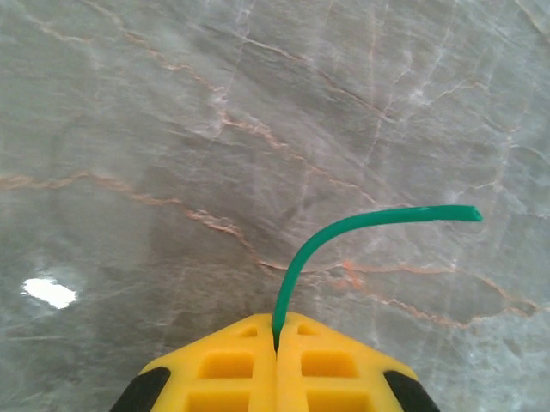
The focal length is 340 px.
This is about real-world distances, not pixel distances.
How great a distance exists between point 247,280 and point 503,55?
0.104 m

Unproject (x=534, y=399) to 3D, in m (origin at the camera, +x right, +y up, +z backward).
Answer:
(0.092, -0.068, -0.118)

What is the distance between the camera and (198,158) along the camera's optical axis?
3.46 inches

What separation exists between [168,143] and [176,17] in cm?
3.1

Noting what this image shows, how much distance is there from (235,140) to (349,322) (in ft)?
0.205

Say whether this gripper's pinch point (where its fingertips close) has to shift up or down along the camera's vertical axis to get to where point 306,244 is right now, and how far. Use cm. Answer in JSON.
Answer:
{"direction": "up", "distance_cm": 2.5}

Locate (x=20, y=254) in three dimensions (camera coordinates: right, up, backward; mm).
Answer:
(-61, -12, -81)

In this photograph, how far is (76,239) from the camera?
0.274 ft

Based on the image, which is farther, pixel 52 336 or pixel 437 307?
pixel 437 307

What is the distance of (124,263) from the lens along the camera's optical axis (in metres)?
0.086

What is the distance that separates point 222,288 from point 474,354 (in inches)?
3.44

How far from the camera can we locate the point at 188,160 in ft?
0.287

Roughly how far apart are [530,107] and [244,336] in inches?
4.44

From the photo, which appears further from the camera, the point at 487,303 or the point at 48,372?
the point at 487,303

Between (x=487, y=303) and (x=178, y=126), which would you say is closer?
(x=178, y=126)

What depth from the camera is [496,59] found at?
0.103 meters

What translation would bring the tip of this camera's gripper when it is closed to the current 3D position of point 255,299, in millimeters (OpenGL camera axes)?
(-5, 9, -1)

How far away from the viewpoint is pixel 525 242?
0.111 metres

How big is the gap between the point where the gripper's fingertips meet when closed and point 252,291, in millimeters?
13

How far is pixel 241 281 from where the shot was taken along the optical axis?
0.305 feet

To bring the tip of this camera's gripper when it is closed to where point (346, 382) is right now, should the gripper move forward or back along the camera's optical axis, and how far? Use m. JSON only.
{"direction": "back", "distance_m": 0.034}

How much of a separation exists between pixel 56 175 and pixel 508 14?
0.137 m

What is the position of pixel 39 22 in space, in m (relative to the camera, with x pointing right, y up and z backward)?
(-0.054, 0.043, -0.078)

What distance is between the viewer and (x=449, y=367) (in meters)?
0.109

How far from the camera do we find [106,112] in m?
0.083
